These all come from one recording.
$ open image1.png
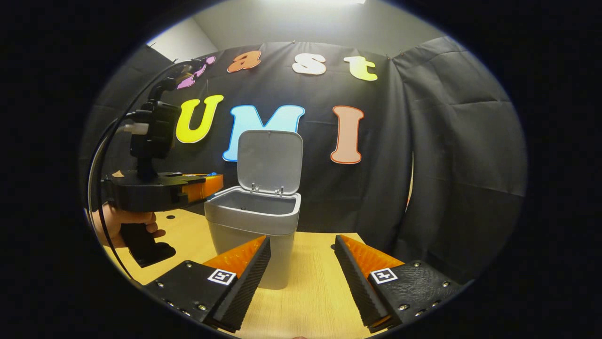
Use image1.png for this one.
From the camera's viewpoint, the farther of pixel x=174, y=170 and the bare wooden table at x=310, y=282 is pixel x=174, y=170.
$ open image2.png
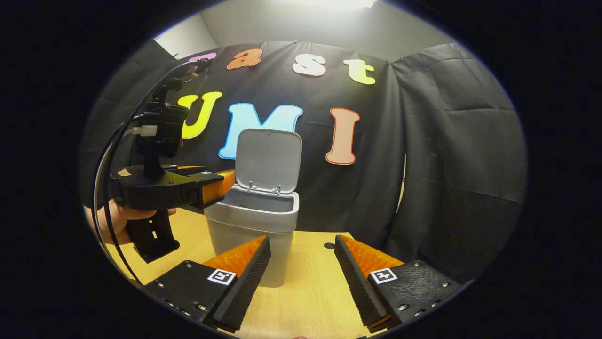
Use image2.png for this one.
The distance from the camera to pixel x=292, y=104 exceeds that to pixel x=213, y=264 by 53.5cm.
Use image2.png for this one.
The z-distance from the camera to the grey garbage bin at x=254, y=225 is 24.8cm.
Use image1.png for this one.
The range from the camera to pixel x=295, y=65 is 60.4cm.
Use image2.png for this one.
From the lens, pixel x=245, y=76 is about 58.9cm away.
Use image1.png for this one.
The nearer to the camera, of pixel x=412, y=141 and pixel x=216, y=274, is pixel x=216, y=274.
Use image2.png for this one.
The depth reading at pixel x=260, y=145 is 40.5cm.
